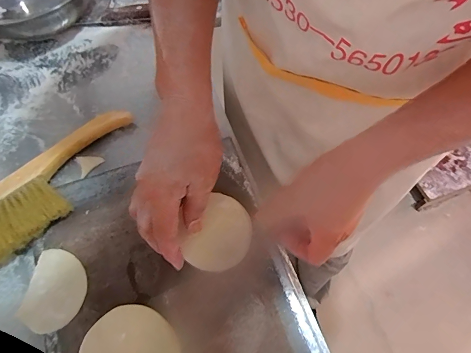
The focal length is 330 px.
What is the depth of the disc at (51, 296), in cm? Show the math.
Edges: (72, 253), (38, 334)
Physical size ≈ 9.6 cm
Apparent size = sqrt((72 - 38)^2 + (334 - 253)^2) = 88 px
Depth = focal length * physical size / apparent size = 330 * 9.6 / 88 = 36.0 cm
